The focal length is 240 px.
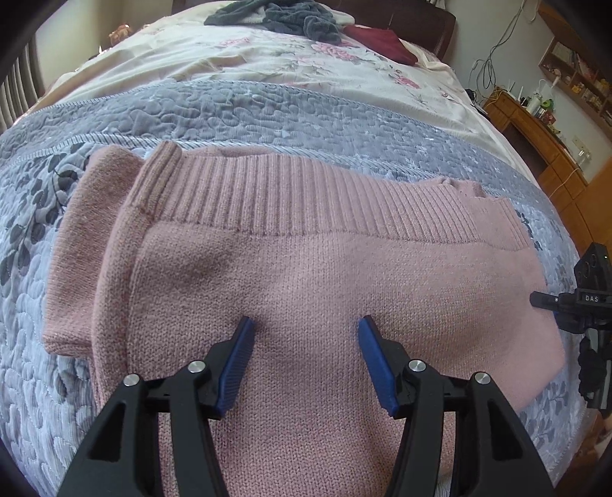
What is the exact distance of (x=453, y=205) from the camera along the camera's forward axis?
0.194m

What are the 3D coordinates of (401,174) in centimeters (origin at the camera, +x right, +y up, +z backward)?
(11.9, 10.7, -26.2)

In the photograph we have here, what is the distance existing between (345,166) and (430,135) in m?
0.232

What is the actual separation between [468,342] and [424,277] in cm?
6.0

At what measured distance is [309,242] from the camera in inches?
5.55

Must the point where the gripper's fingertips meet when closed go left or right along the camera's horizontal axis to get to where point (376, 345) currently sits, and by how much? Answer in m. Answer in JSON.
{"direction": "right", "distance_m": 0.030}

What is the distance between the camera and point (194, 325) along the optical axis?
0.103 m

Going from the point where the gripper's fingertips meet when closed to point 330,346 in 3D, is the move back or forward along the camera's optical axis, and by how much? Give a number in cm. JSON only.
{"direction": "back", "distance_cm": 1.9}

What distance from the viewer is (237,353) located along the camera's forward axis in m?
0.086

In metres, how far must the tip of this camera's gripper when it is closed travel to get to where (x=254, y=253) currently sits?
0.048

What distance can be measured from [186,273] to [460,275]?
18.1cm

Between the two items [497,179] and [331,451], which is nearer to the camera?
[331,451]

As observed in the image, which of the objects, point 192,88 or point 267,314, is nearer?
point 267,314

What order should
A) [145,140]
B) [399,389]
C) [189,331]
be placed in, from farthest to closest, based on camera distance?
[145,140] → [189,331] → [399,389]

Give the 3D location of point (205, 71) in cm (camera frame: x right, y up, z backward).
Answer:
(-17.2, 32.3, -27.6)

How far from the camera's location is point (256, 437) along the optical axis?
85 millimetres

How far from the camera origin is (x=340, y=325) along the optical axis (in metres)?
0.117

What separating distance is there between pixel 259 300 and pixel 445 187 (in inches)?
8.75

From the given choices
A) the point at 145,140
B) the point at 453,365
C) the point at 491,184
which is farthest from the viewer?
the point at 491,184

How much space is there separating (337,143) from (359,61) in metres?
0.509

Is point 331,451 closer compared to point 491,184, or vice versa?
point 331,451

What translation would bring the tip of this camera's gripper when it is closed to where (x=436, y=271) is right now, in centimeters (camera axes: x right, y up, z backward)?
(9.1, 2.7, -1.5)

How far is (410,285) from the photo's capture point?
136mm

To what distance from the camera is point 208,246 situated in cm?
12.1

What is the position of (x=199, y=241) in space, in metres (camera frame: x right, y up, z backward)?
(-0.059, 0.011, -0.120)

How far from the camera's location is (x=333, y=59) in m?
0.462

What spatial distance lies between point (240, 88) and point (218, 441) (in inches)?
14.37
